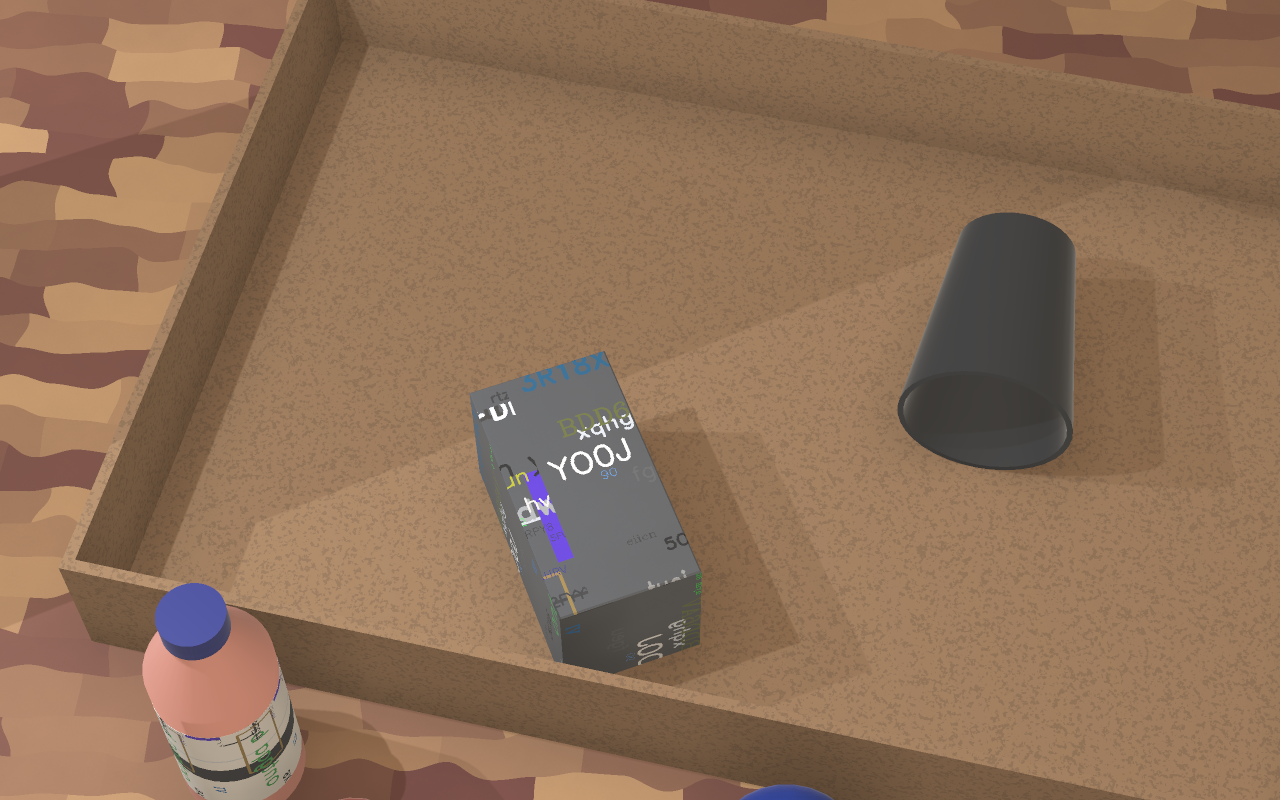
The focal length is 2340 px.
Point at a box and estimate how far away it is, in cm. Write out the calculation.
Location: (587, 517)
Opposite edges: (532, 373), (645, 662)
Size in the image = sqrt((645 - 532)**2 + (662 - 373)**2) = 310 px
Actual size ~ 15.0 cm
Depth = focal length * actual size / size in the image = 2340 * 15.0 / 310 = 113.2 cm
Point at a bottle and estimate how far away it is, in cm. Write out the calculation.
Location: (222, 699)
Opposite edges: (158, 717), (282, 675)
Size in the image = sqrt((282 - 158)**2 + (717 - 675)**2) = 131 px
Actual size ~ 5.6 cm
Depth = focal length * actual size / size in the image = 2340 * 5.6 / 131 = 100.0 cm
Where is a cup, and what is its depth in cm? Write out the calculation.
Location: (1000, 335)
Opposite edges: (984, 468), (988, 214)
Size in the image = sqrt((988 - 984)**2 + (468 - 214)**2) = 254 px
Actual size ~ 12.9 cm
Depth = focal length * actual size / size in the image = 2340 * 12.9 / 254 = 118.8 cm
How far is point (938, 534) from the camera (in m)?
1.170
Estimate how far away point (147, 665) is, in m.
1.015
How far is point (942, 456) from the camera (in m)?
1.190
